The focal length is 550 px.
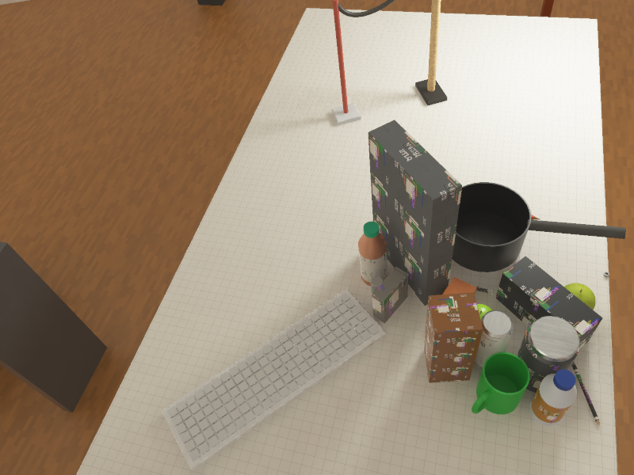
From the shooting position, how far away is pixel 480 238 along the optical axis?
3.892ft

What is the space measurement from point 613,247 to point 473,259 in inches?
49.16

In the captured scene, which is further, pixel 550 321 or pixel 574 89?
pixel 574 89

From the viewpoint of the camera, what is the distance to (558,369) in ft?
2.91

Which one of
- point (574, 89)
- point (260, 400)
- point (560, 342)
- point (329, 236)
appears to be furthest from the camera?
point (574, 89)

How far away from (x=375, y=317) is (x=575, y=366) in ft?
1.24

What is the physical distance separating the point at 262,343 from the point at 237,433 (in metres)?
0.18

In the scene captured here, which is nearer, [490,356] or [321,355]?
[490,356]

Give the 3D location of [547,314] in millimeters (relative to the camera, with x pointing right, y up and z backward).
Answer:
(412, -138, -975)

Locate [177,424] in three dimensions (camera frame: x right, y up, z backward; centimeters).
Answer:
(-25.7, -34.4, -100.2)

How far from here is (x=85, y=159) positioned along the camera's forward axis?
2.73m

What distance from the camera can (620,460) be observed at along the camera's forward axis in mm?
1624

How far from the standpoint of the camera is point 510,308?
3.513 ft

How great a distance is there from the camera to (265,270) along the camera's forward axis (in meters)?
1.21

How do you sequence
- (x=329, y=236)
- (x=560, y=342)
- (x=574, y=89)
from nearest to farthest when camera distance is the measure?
(x=560, y=342), (x=329, y=236), (x=574, y=89)

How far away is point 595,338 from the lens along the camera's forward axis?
3.362 feet

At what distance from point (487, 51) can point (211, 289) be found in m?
1.05

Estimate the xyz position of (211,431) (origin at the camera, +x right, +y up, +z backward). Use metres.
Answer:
(-0.191, -0.351, -0.987)

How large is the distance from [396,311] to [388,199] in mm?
242

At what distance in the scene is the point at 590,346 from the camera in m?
1.02

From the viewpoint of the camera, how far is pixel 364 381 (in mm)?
1027

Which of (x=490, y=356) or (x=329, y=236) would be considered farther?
(x=329, y=236)

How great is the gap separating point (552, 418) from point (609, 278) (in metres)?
1.28
